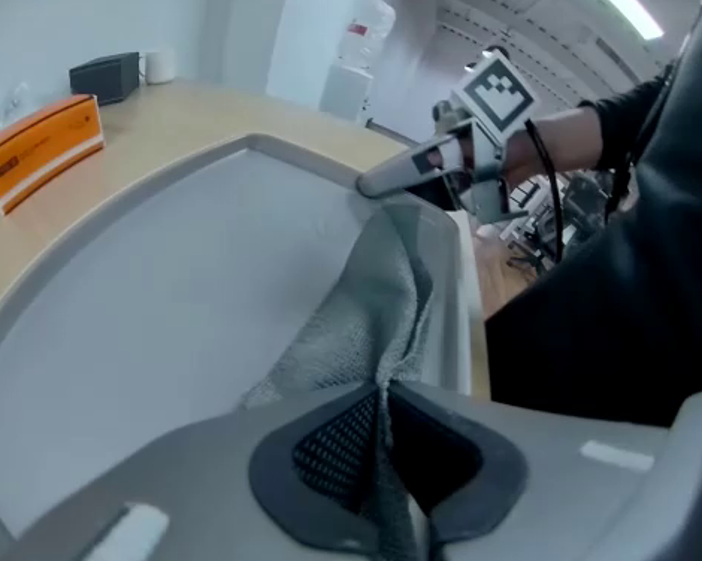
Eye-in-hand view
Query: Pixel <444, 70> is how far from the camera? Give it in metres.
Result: 3.091 metres
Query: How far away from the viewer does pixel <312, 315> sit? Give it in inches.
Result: 5.3 inches
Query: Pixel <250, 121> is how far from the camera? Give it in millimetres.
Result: 331 millimetres
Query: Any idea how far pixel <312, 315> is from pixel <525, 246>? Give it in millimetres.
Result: 2989 millimetres
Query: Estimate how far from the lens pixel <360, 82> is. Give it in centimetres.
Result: 115.6 centimetres
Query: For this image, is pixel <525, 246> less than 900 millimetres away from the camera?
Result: No
